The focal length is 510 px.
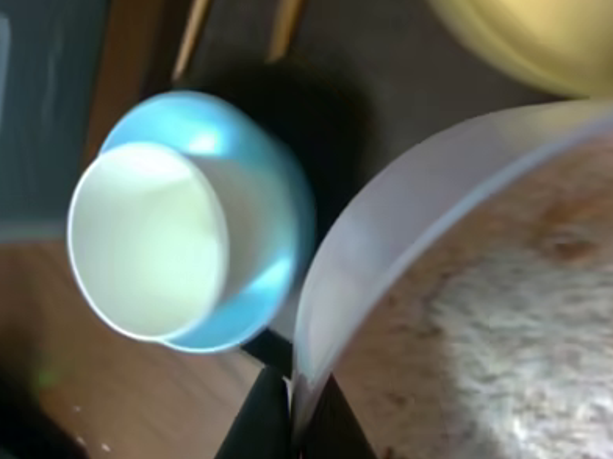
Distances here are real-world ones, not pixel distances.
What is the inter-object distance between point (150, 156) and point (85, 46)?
0.162 metres

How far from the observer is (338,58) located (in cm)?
23.3

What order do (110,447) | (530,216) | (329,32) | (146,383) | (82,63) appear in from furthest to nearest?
(110,447) → (146,383) → (82,63) → (329,32) → (530,216)

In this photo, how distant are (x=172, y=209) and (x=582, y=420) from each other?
0.139 m

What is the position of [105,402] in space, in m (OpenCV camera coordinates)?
(-0.136, 0.116, 0.336)

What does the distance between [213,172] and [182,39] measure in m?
0.127

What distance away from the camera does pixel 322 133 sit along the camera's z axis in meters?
0.241

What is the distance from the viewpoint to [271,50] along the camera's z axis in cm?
24.7

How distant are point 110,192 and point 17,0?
14.1 cm

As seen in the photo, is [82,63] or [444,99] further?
[82,63]

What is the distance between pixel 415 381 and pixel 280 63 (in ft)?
0.558

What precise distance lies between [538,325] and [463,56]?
0.404 feet

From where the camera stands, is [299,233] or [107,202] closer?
[107,202]

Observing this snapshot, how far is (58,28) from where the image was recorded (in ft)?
0.899

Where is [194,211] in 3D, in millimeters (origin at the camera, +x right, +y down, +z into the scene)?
(-39, -6, 174)

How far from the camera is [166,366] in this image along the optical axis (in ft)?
1.011

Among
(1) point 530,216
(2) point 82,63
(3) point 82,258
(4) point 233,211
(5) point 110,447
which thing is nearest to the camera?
(1) point 530,216

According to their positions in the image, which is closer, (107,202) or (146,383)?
(107,202)

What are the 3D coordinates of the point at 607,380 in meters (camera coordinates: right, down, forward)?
(0.077, 0.039, 0.134)

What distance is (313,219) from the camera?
0.239 metres

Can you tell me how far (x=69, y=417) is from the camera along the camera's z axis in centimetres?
35.5

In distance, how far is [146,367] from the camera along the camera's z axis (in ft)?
1.035

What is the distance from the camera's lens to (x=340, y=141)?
0.781ft
